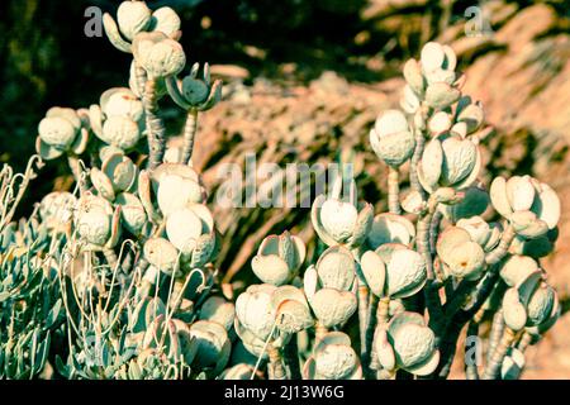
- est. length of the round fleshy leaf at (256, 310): 34 millimeters
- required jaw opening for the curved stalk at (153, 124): 11 millimeters
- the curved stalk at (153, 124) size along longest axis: 63 millimeters
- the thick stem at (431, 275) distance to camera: 972 millimeters
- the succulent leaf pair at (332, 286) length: 51 millimeters
